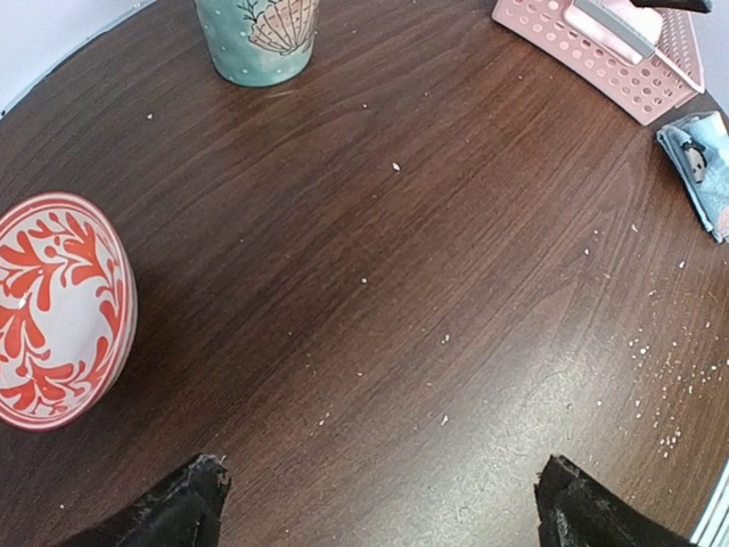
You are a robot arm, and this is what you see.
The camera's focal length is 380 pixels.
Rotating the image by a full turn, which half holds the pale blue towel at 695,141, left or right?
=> right
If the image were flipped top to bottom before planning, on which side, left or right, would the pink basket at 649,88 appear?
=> right
